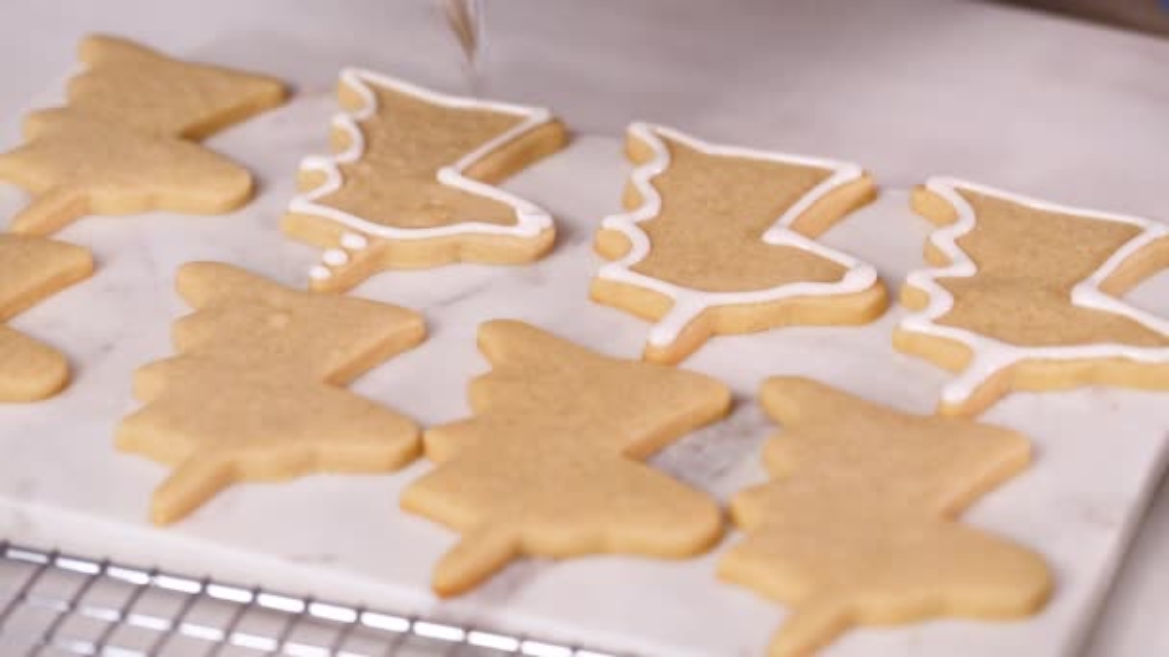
If I'm looking through this camera, how far away is the piped icing border near (771, 235)? Round it.
=> About 77 centimetres
So how far away from us is the undecorated cookie near (564, 460) in this picture? Round it.
=> About 68 centimetres
At what distance from the camera does the spot at (145, 235) appear? Round it.
=> About 79 centimetres
Any idea how far the undecorated cookie near (564, 460) is from the piped icing border near (771, 235)? Round it.
=> About 12 centimetres
How far does the spot at (625, 229) lie from the point of view of this shot? Round it.
=> About 78 centimetres
Depth reading at the spot at (75, 206)? Round it.
=> About 80 centimetres
What's the camera depth reading for the spot at (577, 210)? Round it.
=> About 80 centimetres
